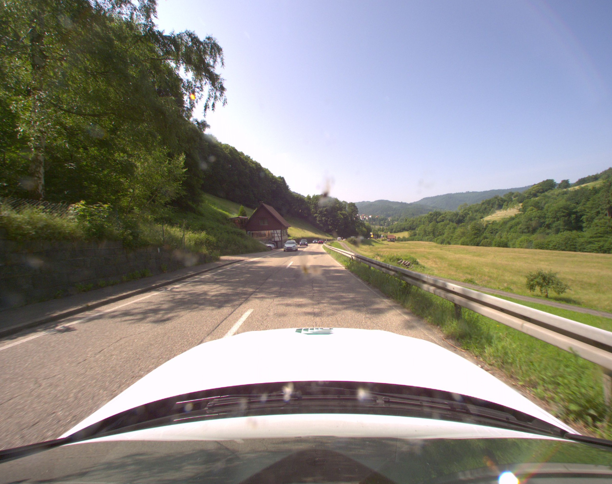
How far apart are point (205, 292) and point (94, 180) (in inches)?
375

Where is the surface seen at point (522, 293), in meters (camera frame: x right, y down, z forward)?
(35.19, 8.21, 36.89)

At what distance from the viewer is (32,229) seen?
597 cm

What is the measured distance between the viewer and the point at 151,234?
10.6 meters

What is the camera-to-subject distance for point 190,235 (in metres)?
21.2

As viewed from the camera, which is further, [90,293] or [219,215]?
[219,215]

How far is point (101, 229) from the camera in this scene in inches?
307

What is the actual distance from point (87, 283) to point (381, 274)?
355 inches

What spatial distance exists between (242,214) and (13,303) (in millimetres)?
45460

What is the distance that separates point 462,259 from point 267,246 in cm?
7355

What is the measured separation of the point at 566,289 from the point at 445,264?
1181 inches

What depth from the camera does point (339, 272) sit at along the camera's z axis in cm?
1083

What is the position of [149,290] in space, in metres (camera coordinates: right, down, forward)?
(-4.99, 1.53, 7.53)

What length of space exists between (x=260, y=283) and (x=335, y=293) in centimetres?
308

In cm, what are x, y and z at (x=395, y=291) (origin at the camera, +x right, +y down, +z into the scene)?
(232, 126, 598)

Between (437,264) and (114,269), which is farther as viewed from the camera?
(437,264)

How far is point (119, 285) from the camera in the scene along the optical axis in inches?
320

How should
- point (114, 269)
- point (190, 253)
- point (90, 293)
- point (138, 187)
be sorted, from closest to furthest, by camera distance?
point (90, 293), point (114, 269), point (190, 253), point (138, 187)

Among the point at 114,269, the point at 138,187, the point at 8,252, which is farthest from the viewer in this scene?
the point at 138,187

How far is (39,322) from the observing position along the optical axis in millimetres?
4557

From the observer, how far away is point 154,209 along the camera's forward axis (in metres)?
17.3

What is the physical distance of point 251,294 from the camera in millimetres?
6732
